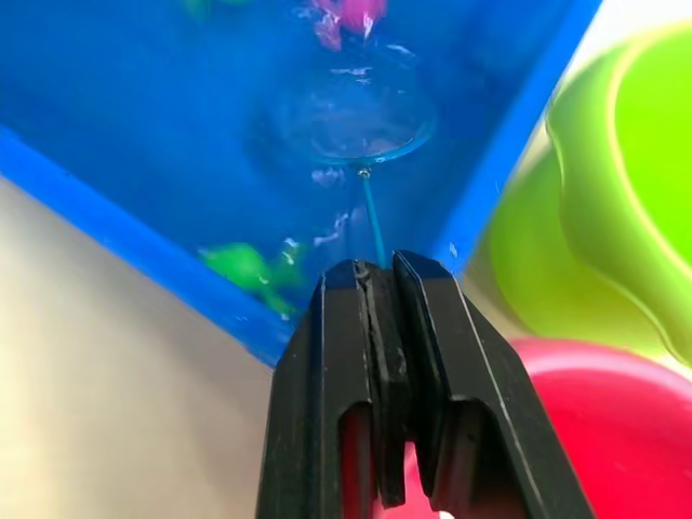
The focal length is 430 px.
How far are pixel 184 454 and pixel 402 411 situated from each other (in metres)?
0.128

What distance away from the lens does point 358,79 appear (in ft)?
0.627

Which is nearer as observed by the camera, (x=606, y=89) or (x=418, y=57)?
(x=606, y=89)

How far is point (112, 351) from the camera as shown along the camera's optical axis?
16.5 centimetres

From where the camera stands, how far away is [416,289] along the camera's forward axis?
0.070 m

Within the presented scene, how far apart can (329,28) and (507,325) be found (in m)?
0.157

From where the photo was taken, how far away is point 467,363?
2.31 inches

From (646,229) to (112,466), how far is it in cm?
18.6

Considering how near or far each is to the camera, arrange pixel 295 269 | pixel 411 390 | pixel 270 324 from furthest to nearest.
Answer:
pixel 295 269 > pixel 270 324 > pixel 411 390

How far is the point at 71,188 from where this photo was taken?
9.6cm

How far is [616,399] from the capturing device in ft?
0.373

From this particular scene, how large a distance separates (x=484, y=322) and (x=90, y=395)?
15.8 cm

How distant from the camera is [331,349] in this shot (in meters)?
0.060

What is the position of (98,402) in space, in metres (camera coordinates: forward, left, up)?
(0.159, 0.094, -0.056)

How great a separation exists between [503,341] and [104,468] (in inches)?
6.20

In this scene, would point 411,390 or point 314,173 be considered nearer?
point 411,390

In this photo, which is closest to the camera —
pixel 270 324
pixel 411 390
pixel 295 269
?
pixel 411 390

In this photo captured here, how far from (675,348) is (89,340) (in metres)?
0.193

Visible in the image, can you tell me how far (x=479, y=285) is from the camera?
17.8 centimetres

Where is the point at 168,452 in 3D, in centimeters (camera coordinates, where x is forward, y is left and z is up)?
(15.6, 6.6, -7.3)

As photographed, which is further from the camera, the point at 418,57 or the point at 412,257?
the point at 418,57

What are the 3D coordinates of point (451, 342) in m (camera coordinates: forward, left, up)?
(0.061, -0.015, -0.012)

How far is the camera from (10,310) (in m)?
0.168
